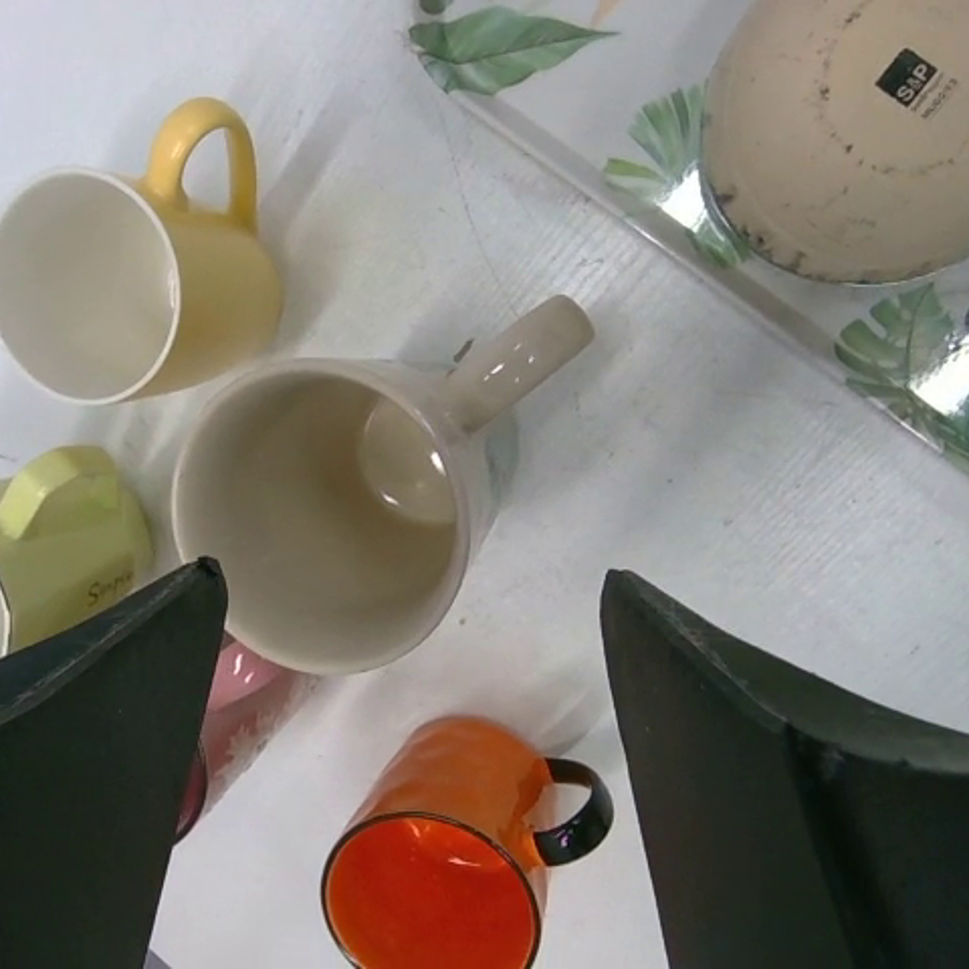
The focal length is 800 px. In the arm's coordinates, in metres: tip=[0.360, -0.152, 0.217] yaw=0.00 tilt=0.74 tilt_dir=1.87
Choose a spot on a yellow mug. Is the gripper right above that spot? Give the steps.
Yellow mug: pixel (126, 273)
Where the gripper would land: (554, 451)
Offset right in the picture ≈ -0.177 m
Offset up in the picture ≈ 0.074 m
Picture right, in the arm's axes = (cos(yaw), sin(yaw)) = (cos(0.00), sin(0.00)) = (1.000, 0.000)
Picture up, in the arm's axes = (-sin(yaw), cos(yaw)) = (0.000, 1.000)
Move = offset right · picture right + offset up · picture up = -0.177 · (1.000, 0.000) + 0.074 · (0.000, 1.000) = (-0.177, 0.074) m
Target = tip + move = (0.360, -0.152) + (-0.177, 0.074) = (0.183, -0.078) m
Length of the move = √((-0.177)² + 0.074²) = 0.192 m
Lined up (within 0.02 m)? 0.192 ≥ 0.02, so no
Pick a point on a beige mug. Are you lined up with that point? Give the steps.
Beige mug: pixel (319, 511)
Where the gripper would land: (554, 451)
Offset right in the picture ≈ -0.076 m
Offset up in the picture ≈ -0.017 m
Picture right, in the arm's axes = (cos(yaw), sin(yaw)) = (cos(0.00), sin(0.00)) = (1.000, 0.000)
Picture up, in the arm's axes = (-sin(yaw), cos(yaw)) = (0.000, 1.000)
Move = offset right · picture right + offset up · picture up = -0.076 · (1.000, 0.000) + (-0.017) · (0.000, 1.000) = (-0.076, -0.017) m
Target = tip + move = (0.360, -0.152) + (-0.076, -0.017) = (0.284, -0.169) m
Length of the move = √((-0.076)² + (-0.017)²) = 0.078 m
Lined up (within 0.02 m)? 0.078 ≥ 0.02, so no
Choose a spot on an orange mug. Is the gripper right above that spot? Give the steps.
Orange mug: pixel (439, 879)
Where the gripper would land: (554, 451)
Offset right in the picture ≈ -0.044 m
Offset up in the picture ≈ -0.204 m
Picture right, in the arm's axes = (cos(yaw), sin(yaw)) = (cos(0.00), sin(0.00)) = (1.000, 0.000)
Picture up, in the arm's axes = (-sin(yaw), cos(yaw)) = (0.000, 1.000)
Move = offset right · picture right + offset up · picture up = -0.044 · (1.000, 0.000) + (-0.204) · (0.000, 1.000) = (-0.044, -0.204) m
Target = tip + move = (0.360, -0.152) + (-0.044, -0.204) = (0.316, -0.356) m
Length of the move = √((-0.044)² + (-0.204)²) = 0.209 m
Lined up (within 0.02 m)? 0.209 ≥ 0.02, so no
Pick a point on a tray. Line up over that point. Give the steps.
Tray: pixel (743, 273)
Where the gripper would land: (554, 451)
Offset right in the picture ≈ 0.072 m
Offset up in the picture ≈ 0.073 m
Picture right, in the arm's axes = (cos(yaw), sin(yaw)) = (cos(0.00), sin(0.00)) = (1.000, 0.000)
Picture up, in the arm's axes = (-sin(yaw), cos(yaw)) = (0.000, 1.000)
Move = offset right · picture right + offset up · picture up = 0.072 · (1.000, 0.000) + 0.073 · (0.000, 1.000) = (0.072, 0.073) m
Target = tip + move = (0.360, -0.152) + (0.072, 0.073) = (0.432, -0.079) m
Length of the move = √(0.072² + 0.073²) = 0.103 m
Lined up before the move (within 0.02 m)? 0.103 ≥ 0.02, so no
